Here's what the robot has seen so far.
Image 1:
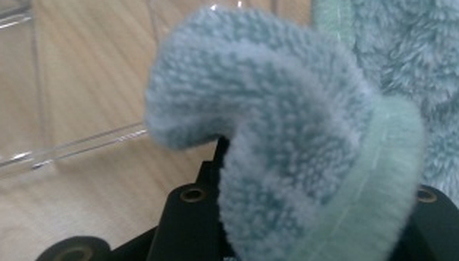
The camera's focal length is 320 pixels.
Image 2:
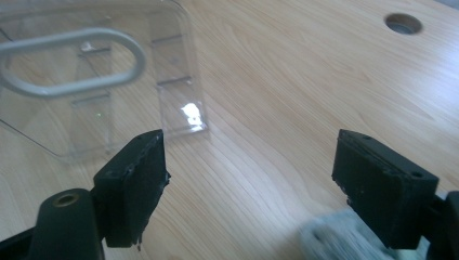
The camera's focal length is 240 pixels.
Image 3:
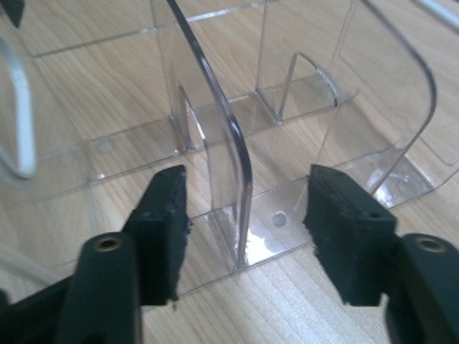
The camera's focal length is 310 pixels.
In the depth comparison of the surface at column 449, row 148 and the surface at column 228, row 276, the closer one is the surface at column 228, row 276.
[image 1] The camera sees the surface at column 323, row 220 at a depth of 68mm.
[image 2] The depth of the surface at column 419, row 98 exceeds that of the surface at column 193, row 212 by 60mm.
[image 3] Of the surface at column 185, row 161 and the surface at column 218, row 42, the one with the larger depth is the surface at column 218, row 42.
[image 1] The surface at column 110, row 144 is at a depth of 137mm.
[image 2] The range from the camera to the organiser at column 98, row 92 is 276mm.
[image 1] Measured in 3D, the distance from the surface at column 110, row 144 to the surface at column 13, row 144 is 42mm.
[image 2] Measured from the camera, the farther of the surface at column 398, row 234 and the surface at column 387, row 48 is the surface at column 387, row 48.
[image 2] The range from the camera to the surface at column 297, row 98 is 266mm.
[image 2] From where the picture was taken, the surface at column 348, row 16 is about 342mm away.
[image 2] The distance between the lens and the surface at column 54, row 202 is 60mm.
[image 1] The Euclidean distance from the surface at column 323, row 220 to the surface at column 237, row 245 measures 19mm.
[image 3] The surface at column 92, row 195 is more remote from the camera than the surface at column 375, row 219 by 156mm.
